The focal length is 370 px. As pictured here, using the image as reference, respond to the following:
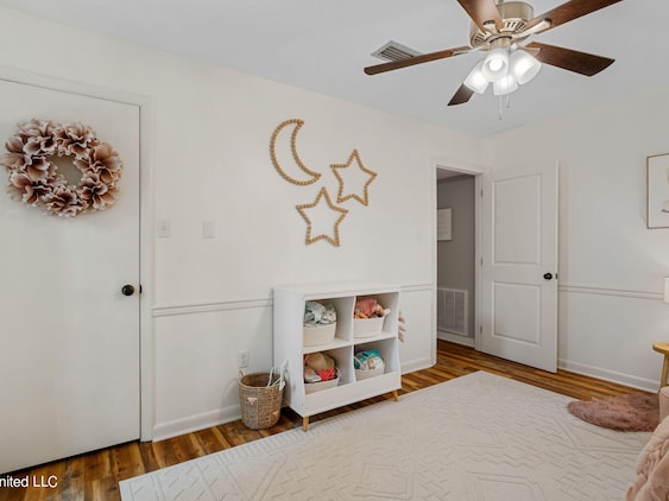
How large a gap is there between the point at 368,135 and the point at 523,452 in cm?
250

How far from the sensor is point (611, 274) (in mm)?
3166

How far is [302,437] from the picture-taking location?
2205mm

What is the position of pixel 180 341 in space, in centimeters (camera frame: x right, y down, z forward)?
(-96, 56, 227)

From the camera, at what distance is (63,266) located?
1965mm

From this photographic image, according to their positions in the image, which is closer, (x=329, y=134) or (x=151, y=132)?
(x=151, y=132)

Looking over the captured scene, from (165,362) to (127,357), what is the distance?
0.21 meters

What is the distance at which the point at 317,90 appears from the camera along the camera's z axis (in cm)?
281

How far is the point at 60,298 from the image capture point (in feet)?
6.43

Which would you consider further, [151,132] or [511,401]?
[511,401]

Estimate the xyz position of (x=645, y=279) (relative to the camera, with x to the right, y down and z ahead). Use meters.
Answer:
(2.52, 0.24, 2.98)

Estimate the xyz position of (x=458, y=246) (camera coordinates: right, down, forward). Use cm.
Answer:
(155, -5, 462)

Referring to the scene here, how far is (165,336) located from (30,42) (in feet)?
5.61

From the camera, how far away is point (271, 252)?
8.65 feet

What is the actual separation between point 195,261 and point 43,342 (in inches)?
34.1

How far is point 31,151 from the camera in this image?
1.78 m

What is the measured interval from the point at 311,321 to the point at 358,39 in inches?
68.3

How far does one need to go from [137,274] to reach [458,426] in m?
2.18

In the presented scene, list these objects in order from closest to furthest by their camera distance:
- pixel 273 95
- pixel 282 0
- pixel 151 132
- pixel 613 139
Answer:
pixel 282 0
pixel 151 132
pixel 273 95
pixel 613 139

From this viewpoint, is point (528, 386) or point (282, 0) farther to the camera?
point (528, 386)

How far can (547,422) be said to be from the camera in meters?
2.38

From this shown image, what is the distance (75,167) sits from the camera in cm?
196

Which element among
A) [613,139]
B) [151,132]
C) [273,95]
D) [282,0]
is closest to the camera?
[282,0]
